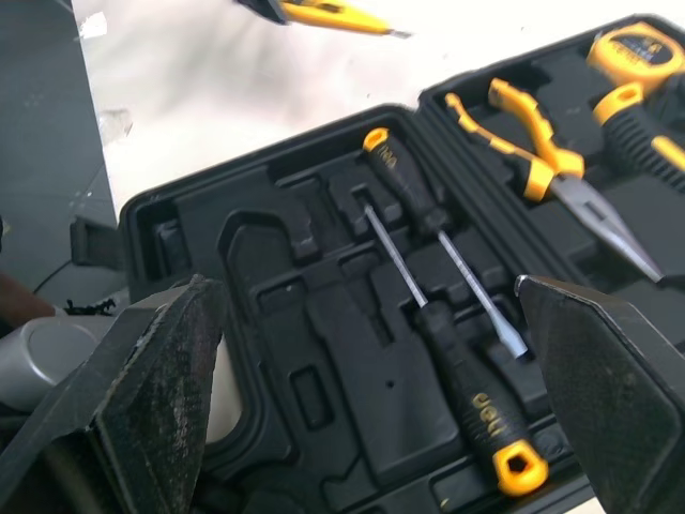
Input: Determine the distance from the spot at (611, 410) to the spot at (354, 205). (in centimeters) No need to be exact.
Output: About 18 centimeters apart.
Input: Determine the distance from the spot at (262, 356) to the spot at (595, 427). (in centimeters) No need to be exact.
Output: About 15 centimeters apart.
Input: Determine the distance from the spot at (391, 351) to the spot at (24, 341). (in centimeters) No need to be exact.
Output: About 32 centimeters apart.
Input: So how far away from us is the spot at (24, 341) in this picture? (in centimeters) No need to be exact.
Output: Roughly 34 centimeters.
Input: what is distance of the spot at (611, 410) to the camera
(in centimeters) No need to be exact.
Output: I'd say 7 centimeters.
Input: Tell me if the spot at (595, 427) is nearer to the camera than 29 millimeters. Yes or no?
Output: No
